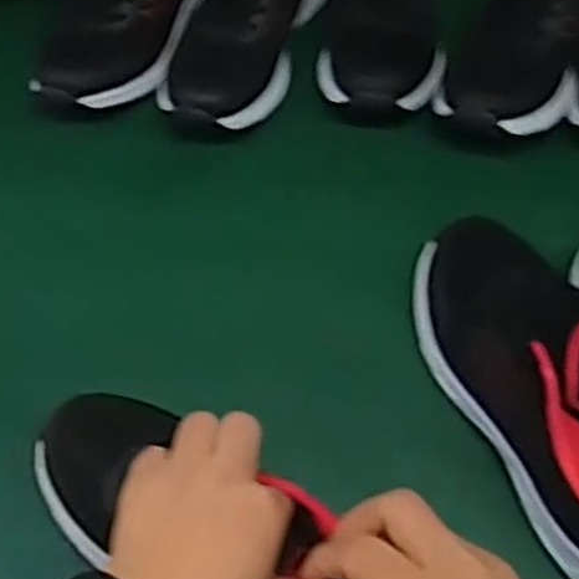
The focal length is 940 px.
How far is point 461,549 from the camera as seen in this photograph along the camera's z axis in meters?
0.39

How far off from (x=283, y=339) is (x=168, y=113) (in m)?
0.22

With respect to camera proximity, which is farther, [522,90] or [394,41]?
[394,41]

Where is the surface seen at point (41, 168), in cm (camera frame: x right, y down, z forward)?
(-19.7, -9.6, 73.6)

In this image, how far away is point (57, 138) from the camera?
747 millimetres

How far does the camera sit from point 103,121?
0.75 m

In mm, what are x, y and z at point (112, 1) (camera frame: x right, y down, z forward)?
(-146, -237, 763)

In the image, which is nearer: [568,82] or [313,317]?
[313,317]

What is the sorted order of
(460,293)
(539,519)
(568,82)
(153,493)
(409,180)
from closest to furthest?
(153,493) → (539,519) → (460,293) → (409,180) → (568,82)

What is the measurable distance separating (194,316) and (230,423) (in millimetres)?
192

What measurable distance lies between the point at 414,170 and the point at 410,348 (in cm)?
14.0

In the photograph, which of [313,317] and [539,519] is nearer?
[539,519]

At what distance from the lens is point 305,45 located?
80.1 cm

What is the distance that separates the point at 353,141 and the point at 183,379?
8.95 inches

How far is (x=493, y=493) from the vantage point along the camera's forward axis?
0.59m

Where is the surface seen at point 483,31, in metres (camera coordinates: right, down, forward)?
(0.155, -0.206, 0.757)

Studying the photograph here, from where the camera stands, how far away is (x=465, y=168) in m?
0.69

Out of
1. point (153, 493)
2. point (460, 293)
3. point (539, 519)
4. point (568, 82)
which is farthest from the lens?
point (568, 82)

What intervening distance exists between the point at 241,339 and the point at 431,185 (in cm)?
17.8

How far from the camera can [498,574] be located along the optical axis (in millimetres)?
389

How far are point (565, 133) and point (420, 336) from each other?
219 millimetres

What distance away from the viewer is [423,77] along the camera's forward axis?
76.8 centimetres

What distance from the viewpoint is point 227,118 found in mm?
731
